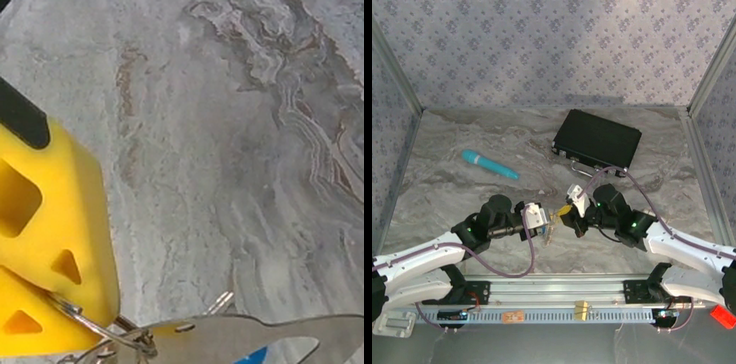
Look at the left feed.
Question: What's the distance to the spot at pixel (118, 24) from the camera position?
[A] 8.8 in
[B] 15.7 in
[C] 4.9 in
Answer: [B] 15.7 in

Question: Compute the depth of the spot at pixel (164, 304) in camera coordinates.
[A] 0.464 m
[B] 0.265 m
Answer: [B] 0.265 m

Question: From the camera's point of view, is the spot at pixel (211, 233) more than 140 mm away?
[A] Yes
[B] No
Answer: [A] Yes

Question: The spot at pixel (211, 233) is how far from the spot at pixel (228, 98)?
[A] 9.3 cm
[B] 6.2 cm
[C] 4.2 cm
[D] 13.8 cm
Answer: [A] 9.3 cm

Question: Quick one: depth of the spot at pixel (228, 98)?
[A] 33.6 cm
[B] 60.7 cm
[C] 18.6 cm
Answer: [A] 33.6 cm

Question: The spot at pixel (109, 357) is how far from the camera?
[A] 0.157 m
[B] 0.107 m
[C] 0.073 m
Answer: [B] 0.107 m

